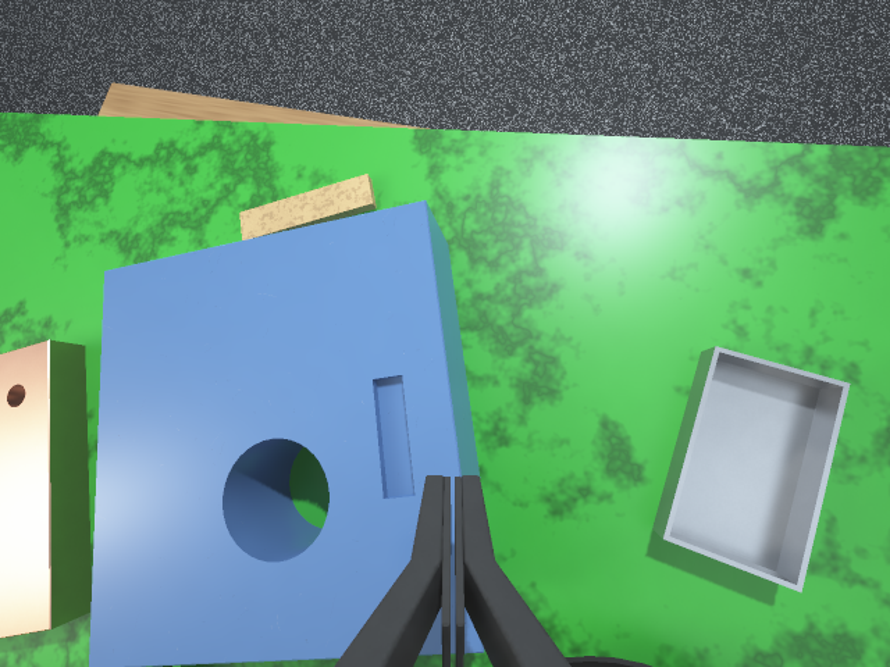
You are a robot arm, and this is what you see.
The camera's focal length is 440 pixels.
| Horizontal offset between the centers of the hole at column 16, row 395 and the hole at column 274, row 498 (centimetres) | 17 |
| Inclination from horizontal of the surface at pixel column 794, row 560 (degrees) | 89 |
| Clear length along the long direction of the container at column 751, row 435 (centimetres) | 7 |
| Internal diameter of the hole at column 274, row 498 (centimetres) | 4 |
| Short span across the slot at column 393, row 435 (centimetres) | 1 |
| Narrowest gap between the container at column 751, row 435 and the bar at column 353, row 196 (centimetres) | 16 |
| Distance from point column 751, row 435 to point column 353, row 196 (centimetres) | 20 |
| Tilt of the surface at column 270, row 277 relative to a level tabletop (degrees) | 0 |
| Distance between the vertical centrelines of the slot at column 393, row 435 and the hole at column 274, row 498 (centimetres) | 5 |
